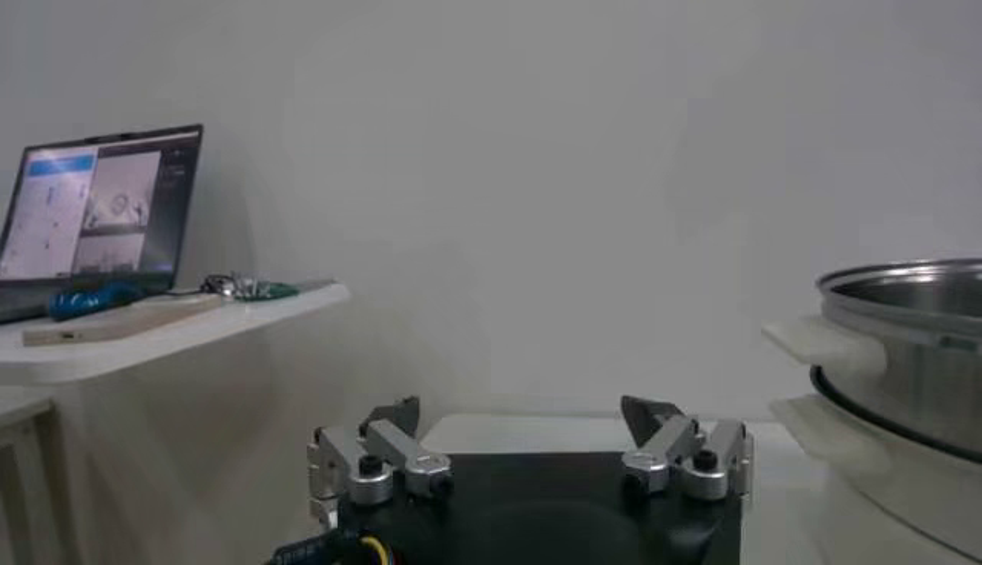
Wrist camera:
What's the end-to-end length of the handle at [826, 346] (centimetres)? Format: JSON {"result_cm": 8.0}
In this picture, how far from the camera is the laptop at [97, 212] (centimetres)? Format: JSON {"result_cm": 76.9}
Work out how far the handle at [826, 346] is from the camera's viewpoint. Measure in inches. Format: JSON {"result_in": 12.1}
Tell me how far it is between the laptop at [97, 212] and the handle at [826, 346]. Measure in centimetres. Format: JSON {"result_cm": 94.8}
